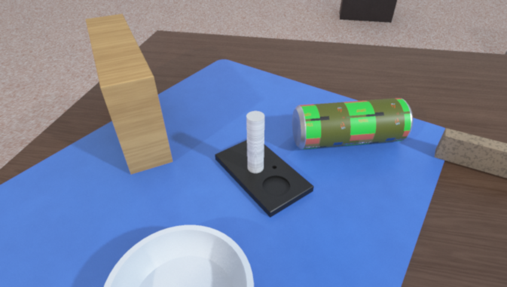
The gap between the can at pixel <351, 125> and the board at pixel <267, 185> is 2.7 centimeters.
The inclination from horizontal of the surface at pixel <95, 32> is 0°.
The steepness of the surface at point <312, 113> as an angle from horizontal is 18°.
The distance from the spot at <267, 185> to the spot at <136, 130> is 14.9 centimeters.
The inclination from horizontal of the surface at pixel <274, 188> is 0°.
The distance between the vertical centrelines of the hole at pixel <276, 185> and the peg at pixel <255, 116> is 3.5 centimeters.
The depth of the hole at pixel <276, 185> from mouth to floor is 0.3 centimeters.
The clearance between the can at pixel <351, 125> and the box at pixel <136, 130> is 14.9 centimeters.
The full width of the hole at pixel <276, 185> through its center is 2.9 centimeters.
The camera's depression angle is 40°.
